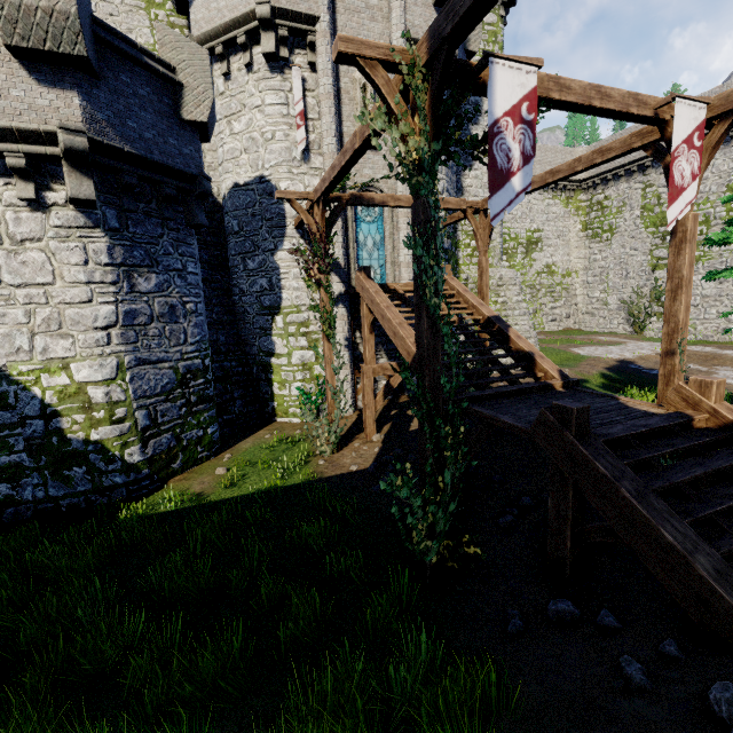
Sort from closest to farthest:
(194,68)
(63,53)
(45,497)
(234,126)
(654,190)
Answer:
(63,53), (45,497), (194,68), (234,126), (654,190)

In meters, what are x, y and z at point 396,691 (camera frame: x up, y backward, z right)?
(-3.41, -3.85, 0.32)

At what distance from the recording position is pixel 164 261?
10.1 m

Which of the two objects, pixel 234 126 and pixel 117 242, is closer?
pixel 117 242

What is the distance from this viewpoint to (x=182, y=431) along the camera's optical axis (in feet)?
35.1

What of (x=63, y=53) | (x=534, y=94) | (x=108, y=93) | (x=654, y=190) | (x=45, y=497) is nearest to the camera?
(x=534, y=94)

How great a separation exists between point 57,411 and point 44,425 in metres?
0.42

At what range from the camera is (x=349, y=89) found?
13.8 m

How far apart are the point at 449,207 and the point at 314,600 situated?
37.3 feet

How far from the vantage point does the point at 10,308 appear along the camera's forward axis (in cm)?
809

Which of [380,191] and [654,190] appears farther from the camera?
[654,190]

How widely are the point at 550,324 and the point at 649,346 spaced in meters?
9.72

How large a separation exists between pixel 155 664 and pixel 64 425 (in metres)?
6.78

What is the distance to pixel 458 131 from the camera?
5.21 metres

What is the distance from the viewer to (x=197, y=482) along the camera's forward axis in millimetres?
10094

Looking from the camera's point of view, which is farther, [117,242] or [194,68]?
[194,68]

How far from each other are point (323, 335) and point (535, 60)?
7853mm

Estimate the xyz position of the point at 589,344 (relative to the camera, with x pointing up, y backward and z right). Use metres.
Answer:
(1.54, -25.30, 15.38)

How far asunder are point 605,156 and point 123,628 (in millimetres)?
12876

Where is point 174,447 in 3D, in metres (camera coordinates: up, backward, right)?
(-2.31, -10.48, -5.48)

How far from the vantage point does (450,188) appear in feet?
55.4

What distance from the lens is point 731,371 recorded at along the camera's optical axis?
17859 millimetres

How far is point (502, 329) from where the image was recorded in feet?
33.3
